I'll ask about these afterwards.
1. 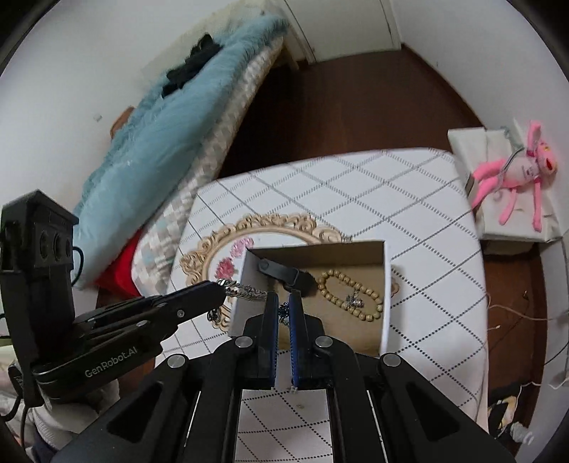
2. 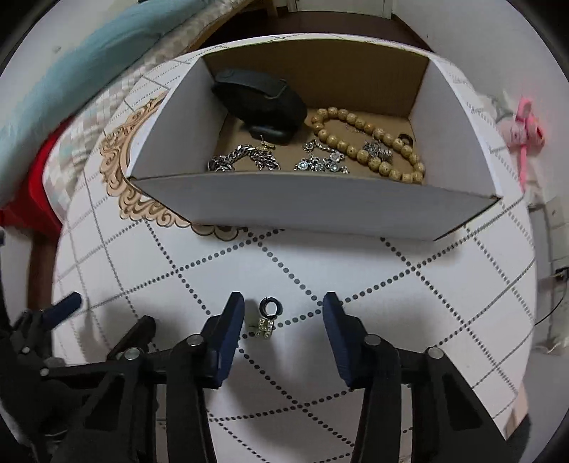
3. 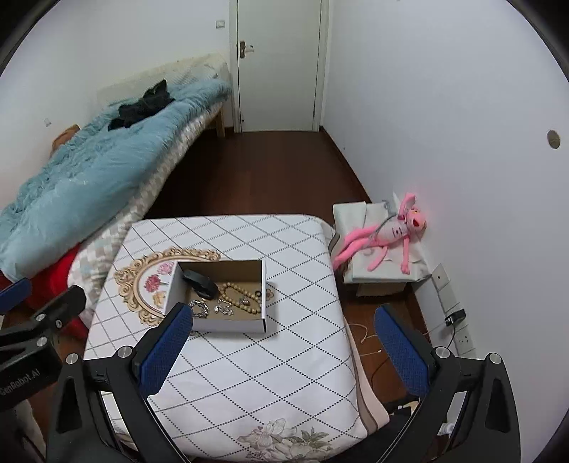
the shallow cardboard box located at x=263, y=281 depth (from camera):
0.375 m.
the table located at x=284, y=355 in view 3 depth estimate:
0.355 m.
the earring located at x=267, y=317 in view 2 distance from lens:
0.129 m.
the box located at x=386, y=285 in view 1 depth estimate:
0.195 m.
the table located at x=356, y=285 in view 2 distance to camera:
0.128 m.
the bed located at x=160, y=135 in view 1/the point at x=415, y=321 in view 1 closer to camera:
The point at x=415, y=321 in view 1.
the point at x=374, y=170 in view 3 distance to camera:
1.155 m.
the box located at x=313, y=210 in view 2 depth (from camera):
0.106 m.
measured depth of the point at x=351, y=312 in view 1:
0.257 m.
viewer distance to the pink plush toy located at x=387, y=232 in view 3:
0.827 m.
